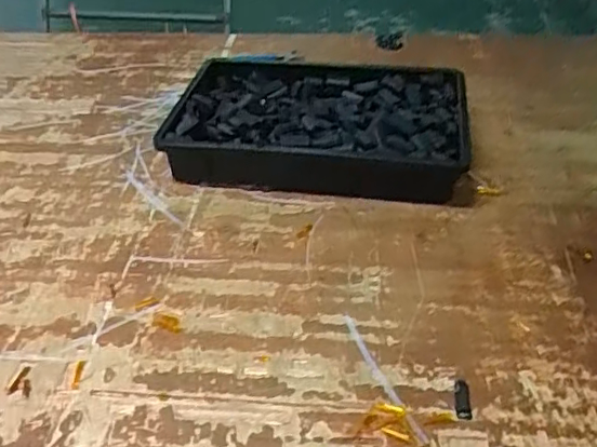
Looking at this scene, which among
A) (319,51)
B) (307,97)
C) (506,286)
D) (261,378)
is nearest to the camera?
(261,378)

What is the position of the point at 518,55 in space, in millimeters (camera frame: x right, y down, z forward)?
(376, -288, 1063)

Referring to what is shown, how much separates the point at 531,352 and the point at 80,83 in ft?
2.488

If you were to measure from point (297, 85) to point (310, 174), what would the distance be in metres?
0.206

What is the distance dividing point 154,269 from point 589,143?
0.588 meters

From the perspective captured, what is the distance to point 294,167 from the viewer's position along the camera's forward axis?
2.365 ft

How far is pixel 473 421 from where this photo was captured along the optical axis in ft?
1.659

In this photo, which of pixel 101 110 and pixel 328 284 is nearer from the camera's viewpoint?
pixel 328 284

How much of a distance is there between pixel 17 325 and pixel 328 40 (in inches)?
28.24

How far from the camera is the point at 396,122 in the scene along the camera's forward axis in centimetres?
77.3

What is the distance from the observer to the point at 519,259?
65.3 cm

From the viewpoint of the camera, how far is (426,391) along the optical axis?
52.9cm

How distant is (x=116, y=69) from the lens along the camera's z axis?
3.320ft

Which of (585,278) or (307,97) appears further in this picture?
(307,97)

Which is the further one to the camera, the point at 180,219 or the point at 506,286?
the point at 180,219

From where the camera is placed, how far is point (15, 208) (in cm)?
73.2

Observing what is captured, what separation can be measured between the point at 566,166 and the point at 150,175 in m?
0.524

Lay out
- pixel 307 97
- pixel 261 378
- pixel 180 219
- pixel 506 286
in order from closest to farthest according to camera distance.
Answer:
pixel 261 378
pixel 506 286
pixel 180 219
pixel 307 97

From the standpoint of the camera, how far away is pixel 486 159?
2.592 feet

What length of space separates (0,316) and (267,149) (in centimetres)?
32.6

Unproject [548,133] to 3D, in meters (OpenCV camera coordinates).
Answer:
(0.342, -0.123, 0.849)

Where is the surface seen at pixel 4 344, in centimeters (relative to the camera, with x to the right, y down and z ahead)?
(-27.3, 11.3, 57.8)

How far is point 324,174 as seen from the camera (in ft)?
2.347
